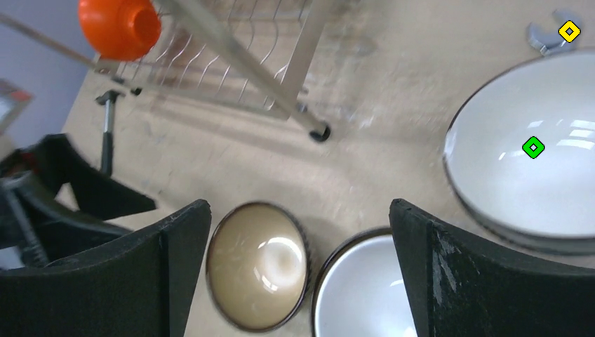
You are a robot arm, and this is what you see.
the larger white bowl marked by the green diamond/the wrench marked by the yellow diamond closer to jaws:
The larger white bowl
